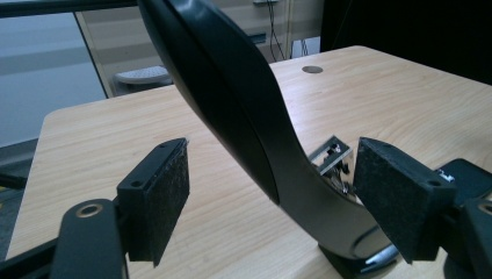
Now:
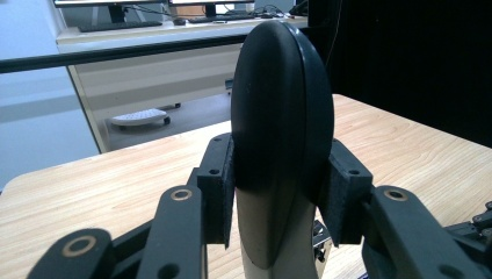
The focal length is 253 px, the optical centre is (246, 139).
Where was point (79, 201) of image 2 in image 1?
[120, 132]
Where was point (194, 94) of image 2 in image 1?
hidden
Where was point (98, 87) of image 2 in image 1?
[107, 40]
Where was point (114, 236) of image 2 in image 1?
hidden
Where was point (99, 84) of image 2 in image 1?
[108, 36]
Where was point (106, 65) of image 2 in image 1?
[115, 16]
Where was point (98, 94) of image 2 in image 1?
[107, 47]
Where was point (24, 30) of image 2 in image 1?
out of view
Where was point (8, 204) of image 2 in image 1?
[52, 133]
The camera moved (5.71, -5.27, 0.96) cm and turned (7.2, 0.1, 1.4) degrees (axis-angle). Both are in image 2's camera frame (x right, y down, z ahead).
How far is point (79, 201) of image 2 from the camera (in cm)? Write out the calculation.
Same point in image 1: (120, 132)
Lens distortion: small
Without the rotation = (120, 132) rotated by (-7.2, -0.1, -1.4) degrees = (119, 167)
Disparity in x = 119 - 79 = 40 px
Pixels from centre = 119 - 246 = -127 px
Depth = (focal length · move right - pixels from centre · move ahead) / disparity = (253 · 5.71 - (-127) · 0.96) / 40 = (1444.63 - (-121.92)) / 40 = 1566.55 / 40 = 39.2 cm
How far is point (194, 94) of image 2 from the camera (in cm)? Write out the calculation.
Same point in image 1: hidden, so can't triangulate
Depth ≈ 161.1 cm
